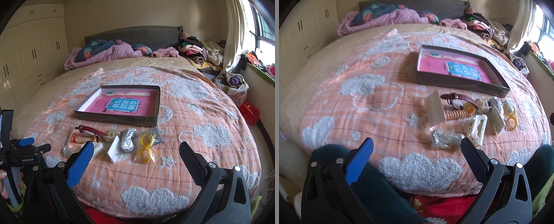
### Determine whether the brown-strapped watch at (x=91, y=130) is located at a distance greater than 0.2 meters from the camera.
Yes.

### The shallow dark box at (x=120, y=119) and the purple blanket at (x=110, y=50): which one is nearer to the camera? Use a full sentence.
For the shallow dark box at (x=120, y=119) versus the purple blanket at (x=110, y=50), closer to the camera is the shallow dark box.

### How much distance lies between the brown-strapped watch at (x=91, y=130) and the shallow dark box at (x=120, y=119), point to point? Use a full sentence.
Taking depth into account, the brown-strapped watch at (x=91, y=130) and the shallow dark box at (x=120, y=119) are 0.095 meters apart.

